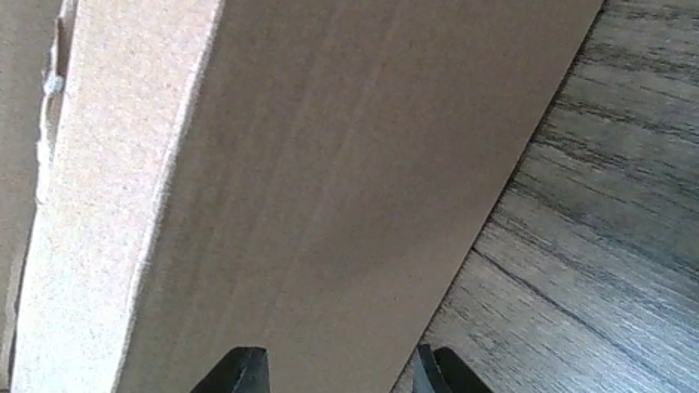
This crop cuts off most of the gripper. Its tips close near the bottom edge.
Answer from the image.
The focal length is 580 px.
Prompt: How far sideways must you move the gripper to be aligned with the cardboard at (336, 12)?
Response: 0.1 centimeters to the left.

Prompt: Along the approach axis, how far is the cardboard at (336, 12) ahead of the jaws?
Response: 0.9 centimeters.

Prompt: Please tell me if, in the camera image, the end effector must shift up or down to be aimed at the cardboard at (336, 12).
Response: Up.

